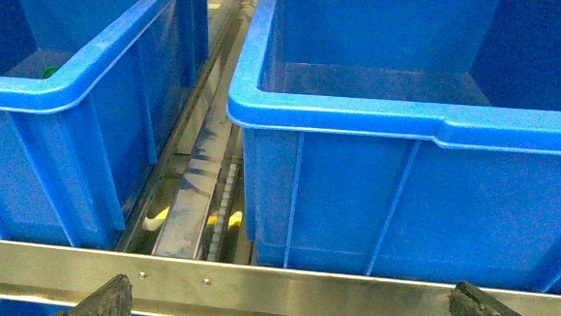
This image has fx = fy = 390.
The gripper's vertical error to the metal bar @ 404,311, expressed in its own frame, is 146 mm down.
The gripper's remaining advance to be level with the metal bar @ 404,311 is 134 mm.
In the left-right direction, the metal bar @ 404,311 is displaced from the claw by 109 mm to the right.
